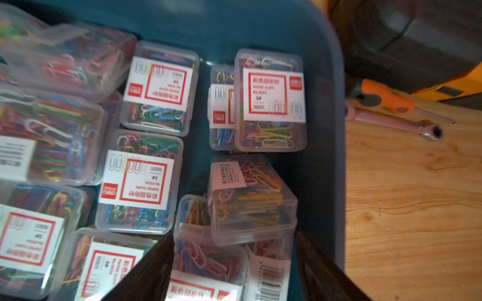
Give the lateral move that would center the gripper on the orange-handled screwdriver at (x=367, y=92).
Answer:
right by 0.129 meters
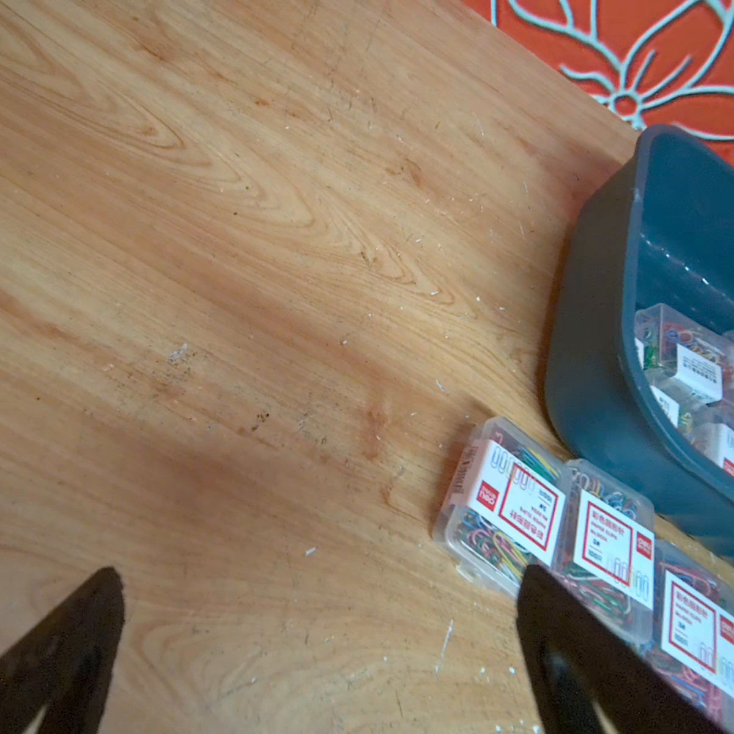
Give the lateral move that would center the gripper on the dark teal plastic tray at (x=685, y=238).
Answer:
right by 0.297 meters
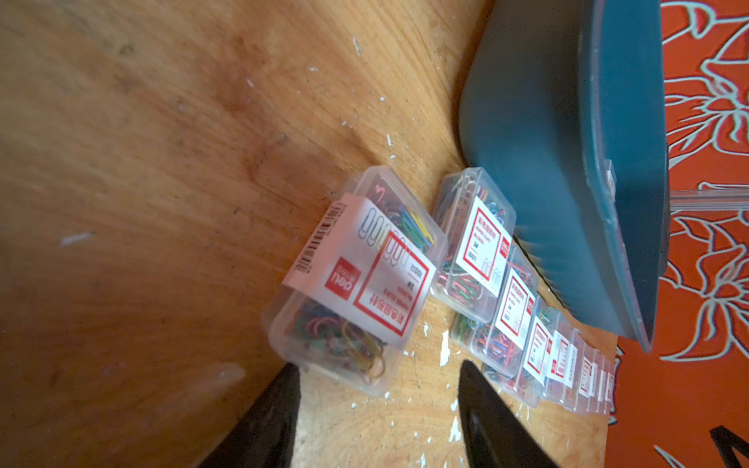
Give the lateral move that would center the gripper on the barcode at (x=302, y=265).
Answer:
left by 0.026 meters
